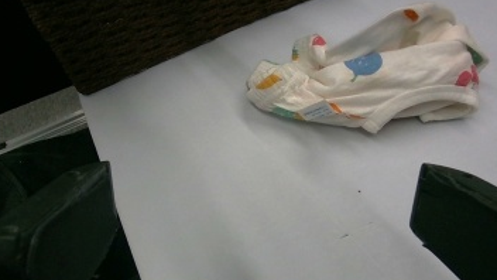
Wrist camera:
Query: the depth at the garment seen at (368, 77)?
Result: about 215 mm
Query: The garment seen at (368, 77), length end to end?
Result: about 181 mm
